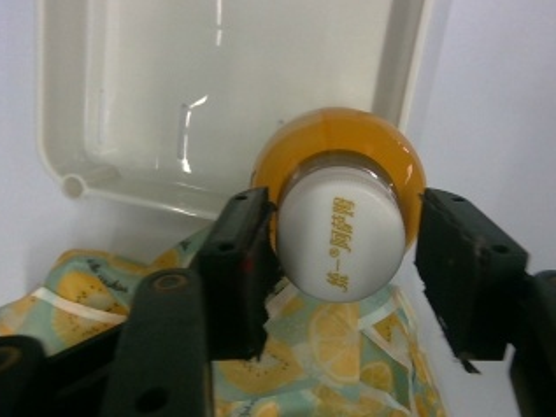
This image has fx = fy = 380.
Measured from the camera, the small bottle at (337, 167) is 9.8 cm away.
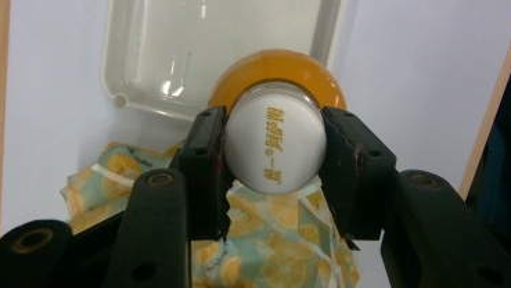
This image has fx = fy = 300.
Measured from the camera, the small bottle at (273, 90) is 9.1 cm away.
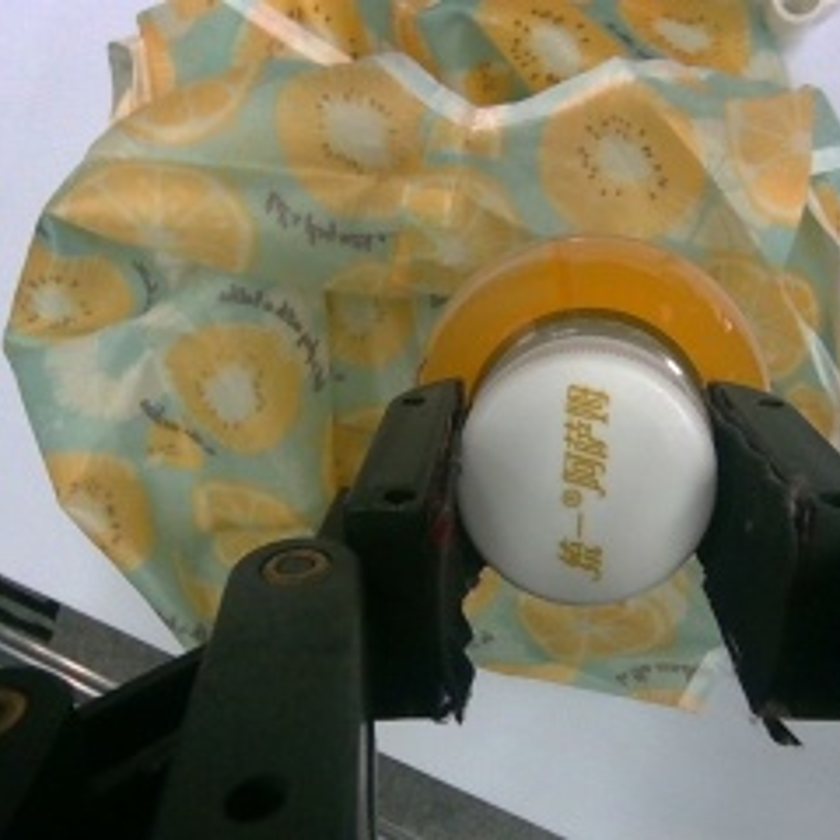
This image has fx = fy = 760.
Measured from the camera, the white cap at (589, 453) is 9.2 cm away.
